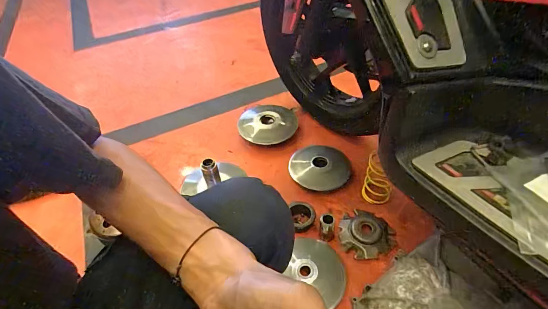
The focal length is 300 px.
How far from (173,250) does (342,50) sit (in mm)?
687

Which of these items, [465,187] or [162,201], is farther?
[465,187]

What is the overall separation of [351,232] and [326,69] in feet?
1.542

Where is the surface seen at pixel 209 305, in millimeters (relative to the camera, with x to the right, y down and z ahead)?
(-46, 108, 215)

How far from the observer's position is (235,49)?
1.402 m

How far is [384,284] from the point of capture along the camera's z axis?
0.535 meters

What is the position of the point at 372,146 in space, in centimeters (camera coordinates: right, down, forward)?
(26.5, -2.1, 80.7)

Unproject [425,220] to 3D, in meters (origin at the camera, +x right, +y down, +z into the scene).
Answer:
(0.334, 0.146, 0.663)

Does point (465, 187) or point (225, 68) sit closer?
point (465, 187)

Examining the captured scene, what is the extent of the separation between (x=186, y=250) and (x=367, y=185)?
1.883 feet

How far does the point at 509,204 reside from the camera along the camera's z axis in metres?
0.294

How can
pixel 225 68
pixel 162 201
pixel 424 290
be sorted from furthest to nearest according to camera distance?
pixel 225 68 → pixel 424 290 → pixel 162 201

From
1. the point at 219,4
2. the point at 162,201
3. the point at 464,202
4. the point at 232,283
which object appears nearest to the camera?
the point at 232,283

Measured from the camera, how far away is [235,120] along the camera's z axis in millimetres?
959

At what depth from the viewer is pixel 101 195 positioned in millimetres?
293

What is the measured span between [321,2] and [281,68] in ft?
1.241

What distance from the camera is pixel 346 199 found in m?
0.734

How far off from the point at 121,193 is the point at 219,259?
12.6 cm

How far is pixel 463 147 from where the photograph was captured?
0.354m

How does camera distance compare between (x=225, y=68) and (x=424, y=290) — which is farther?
(x=225, y=68)

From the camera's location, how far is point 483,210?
0.961ft

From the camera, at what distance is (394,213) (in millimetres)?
697

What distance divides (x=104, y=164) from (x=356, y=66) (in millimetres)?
699
